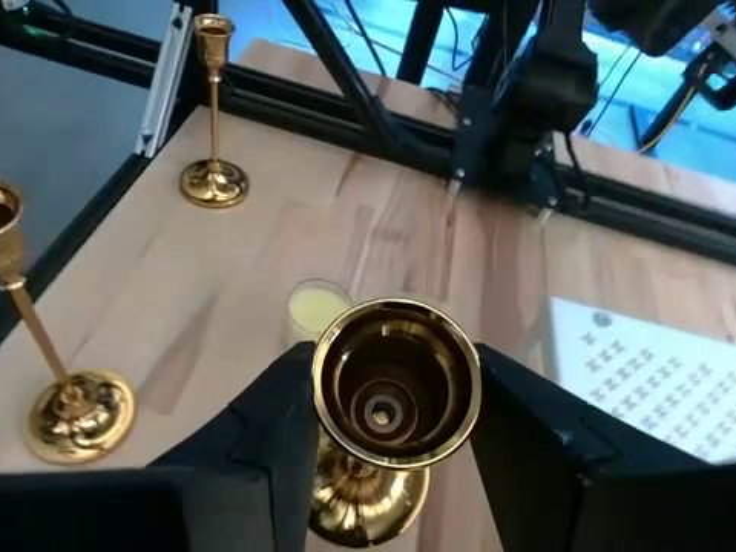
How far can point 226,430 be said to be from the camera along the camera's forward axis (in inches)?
2.60

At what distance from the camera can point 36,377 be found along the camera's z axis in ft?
1.091

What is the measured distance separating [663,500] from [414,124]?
0.592 m

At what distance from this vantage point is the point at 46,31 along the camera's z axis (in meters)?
0.567

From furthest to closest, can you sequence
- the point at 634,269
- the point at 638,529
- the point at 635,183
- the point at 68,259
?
the point at 635,183, the point at 634,269, the point at 68,259, the point at 638,529

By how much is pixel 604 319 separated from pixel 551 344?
0.038 metres

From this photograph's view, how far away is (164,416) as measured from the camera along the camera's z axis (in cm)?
33.6

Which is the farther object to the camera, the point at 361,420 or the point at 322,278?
the point at 322,278

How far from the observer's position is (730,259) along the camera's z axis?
0.582 m

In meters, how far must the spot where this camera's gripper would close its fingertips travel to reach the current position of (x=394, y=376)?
0.004

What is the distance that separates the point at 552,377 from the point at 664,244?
0.433 meters

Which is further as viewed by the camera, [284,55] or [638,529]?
[284,55]

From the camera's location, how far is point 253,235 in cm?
45.8

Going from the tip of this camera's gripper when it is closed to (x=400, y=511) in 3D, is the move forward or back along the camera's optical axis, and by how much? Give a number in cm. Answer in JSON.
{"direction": "forward", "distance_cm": 11.7}

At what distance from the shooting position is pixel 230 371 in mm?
368

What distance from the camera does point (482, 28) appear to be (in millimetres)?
909

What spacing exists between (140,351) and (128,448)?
7.3cm

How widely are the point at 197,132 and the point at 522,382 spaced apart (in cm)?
52.5

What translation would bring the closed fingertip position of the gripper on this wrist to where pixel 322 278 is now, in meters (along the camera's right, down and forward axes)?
(-0.048, -0.017, 0.336)

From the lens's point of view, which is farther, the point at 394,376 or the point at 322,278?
the point at 322,278

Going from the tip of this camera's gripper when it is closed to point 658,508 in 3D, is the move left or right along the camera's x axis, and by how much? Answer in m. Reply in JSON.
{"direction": "right", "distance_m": 0.021}

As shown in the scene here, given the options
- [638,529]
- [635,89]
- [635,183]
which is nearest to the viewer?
[638,529]

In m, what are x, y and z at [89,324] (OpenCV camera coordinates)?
(-0.211, 0.036, 0.366)

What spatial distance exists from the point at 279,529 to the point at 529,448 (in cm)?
3.7

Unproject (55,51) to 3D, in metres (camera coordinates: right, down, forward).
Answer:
(-0.364, -0.262, 0.560)

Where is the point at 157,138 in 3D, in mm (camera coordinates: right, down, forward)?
(-215, -140, 497)

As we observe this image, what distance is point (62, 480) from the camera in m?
0.033
